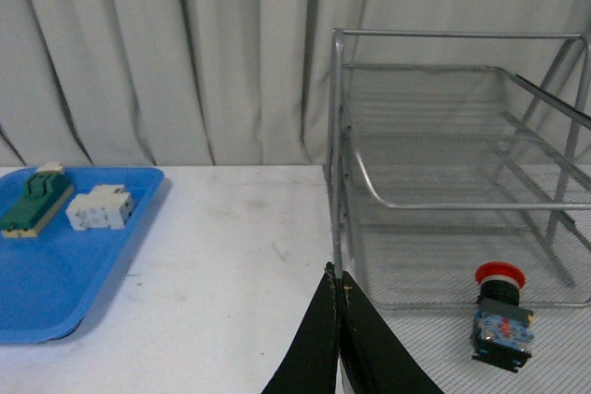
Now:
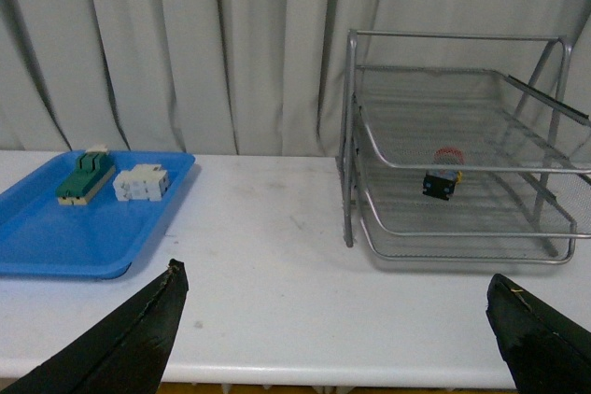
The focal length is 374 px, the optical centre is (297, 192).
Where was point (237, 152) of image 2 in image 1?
[213, 162]
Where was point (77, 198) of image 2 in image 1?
[25, 230]
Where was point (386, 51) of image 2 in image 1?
[378, 49]
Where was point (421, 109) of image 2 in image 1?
[417, 113]
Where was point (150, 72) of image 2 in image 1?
[106, 78]
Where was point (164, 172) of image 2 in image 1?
[127, 194]
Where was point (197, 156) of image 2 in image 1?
[167, 169]
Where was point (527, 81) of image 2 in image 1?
[539, 83]
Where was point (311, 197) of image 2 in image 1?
[295, 218]
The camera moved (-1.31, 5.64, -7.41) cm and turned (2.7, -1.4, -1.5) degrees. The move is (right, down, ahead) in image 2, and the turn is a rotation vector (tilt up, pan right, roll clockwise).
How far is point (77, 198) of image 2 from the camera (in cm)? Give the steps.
Match in image 1: (25, 230)
Lens distortion: small
Without the rotation = (25, 230) rotated by (-2.7, 1.4, 1.5) degrees = (36, 240)
Parallax in y = 240 - 198 = 42 px
Pixels from centre = 240 - 192 = 48 px
Depth = (focal length * move down - pixels from centre * move ahead) / parallax = (374 * 5.64 - 48 * (-7.41)) / 42 = (2109.36 - (-355.68)) / 42 = 2465.04 / 42 = 58.7 cm
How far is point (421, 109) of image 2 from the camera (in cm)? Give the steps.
Match in image 1: (417, 113)
Lens distortion: small
Without the rotation = (417, 113) rotated by (-2.7, 1.4, 1.5) degrees = (428, 134)
Parallax in y = 134 - 109 = 25 px
Pixels from centre = 134 - 192 = -58 px
Depth = (focal length * move down - pixels from centre * move ahead) / parallax = (374 * 5.64 - (-58) * (-7.41)) / 25 = (2109.36 - 429.78) / 25 = 1679.58 / 25 = 67.2 cm
